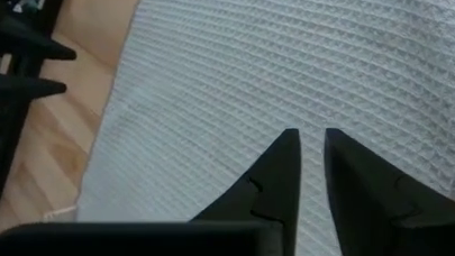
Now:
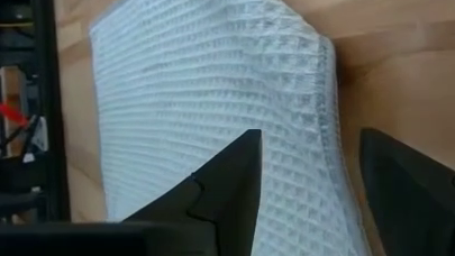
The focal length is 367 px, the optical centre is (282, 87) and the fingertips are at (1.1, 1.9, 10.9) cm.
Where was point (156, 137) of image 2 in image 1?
[229, 45]
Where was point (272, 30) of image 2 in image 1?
out of view
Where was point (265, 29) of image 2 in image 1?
[453, 5]
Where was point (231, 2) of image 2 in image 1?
out of view
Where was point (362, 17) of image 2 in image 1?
out of view
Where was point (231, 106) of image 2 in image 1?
[352, 48]
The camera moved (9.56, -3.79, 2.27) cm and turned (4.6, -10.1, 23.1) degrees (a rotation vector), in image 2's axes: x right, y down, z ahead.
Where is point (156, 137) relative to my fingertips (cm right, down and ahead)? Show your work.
Match in image 1: (229, 45)
Lens distortion: small
Without the rotation = (229, 45) rotated by (-4.6, 10.1, -23.1) degrees = (286, 85)
Disparity in x = 286 - 156 = 130 px
Pixels from centre = 286 - 282 = 4 px
Depth = (focal length * move right - pixels from centre * move ahead) / disparity = (367 * 9.56 - 4 * 2.27) / 130 = (3508.52 - 9.08) / 130 = 3499.44 / 130 = 26.9 cm
Right of the camera = (x - centre x) * depth / focal length = (156 - 282) * 26.9 / 367 = -9.2 cm
Down from the camera = (y - centre y) * depth / focal length = (137 - 87) * 26.9 / 367 = 3.7 cm
Offset = (right, down, depth) - fingertips = (-9.2, 3.7, 26.9) - (1.1, 1.9, 10.9) = (-10.3, 1.8, 16.0) cm
Between the fingers? no
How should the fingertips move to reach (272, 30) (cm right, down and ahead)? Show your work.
Match in image 1: out of view, so can't triangulate
Depth: about 14.1 cm
Right of the camera = (x - centre x) * depth / focal length = (272 - 282) * 14.1 / 367 = -0.4 cm
Down from the camera = (y - centre y) * depth / focal length = (30 - 87) * 14.1 / 367 = -2.2 cm
Offset = (right, down, depth) - fingertips = (-0.4, -2.2, 14.1) - (1.1, 1.9, 10.9) = (-1.5, -4.1, 3.2) cm
Between the fingers? no
